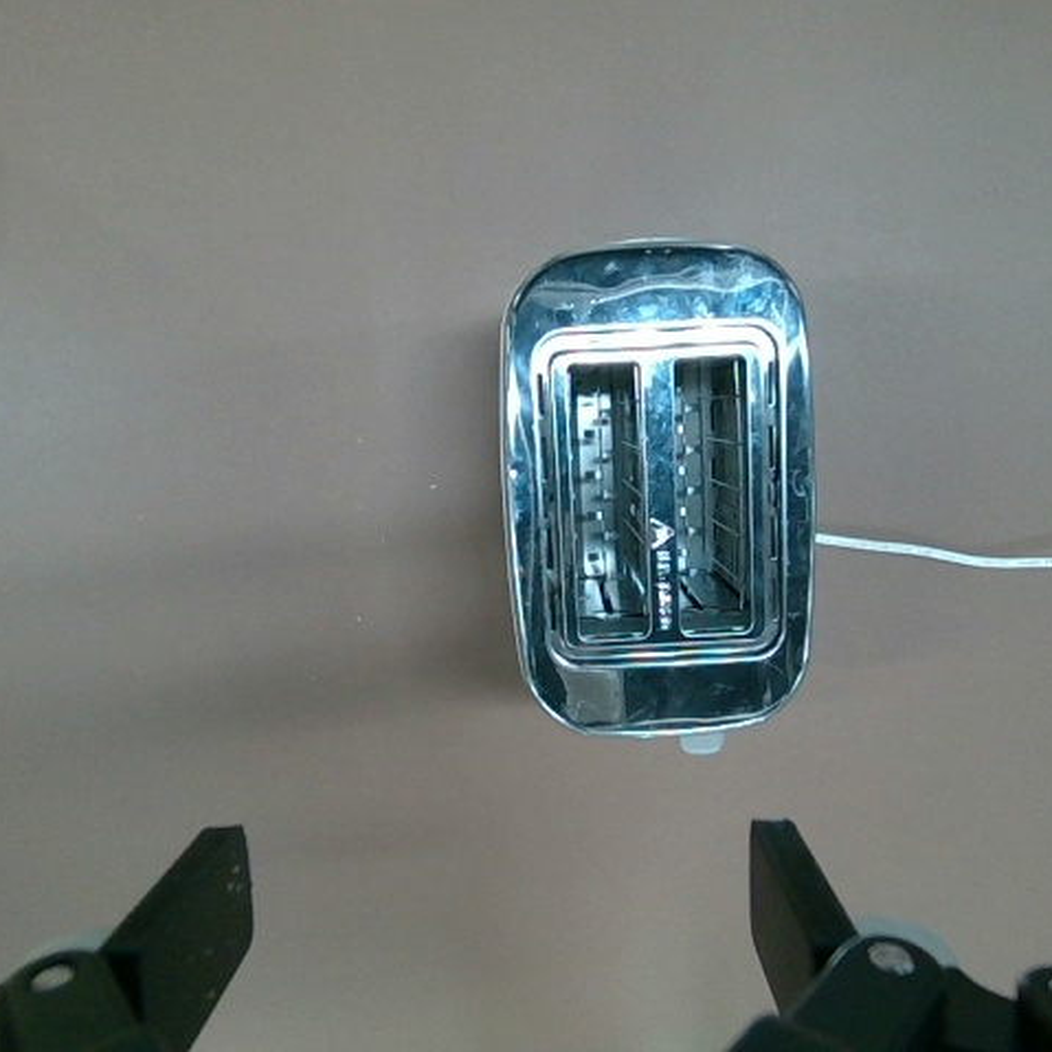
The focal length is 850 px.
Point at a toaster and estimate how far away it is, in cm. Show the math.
Pixel: (657, 512)
Opposite edges: (651, 242), (666, 731)
Span in the image = √((666 - 651)² + (731 - 242)²) = 489 px
True span ≈ 24.2 cm
Depth = focal length · true span / span in the image = 850 · 24.2 / 489 = 42.1 cm
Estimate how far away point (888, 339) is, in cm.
58.8
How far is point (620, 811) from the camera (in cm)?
63.6
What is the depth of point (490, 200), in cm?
57.4
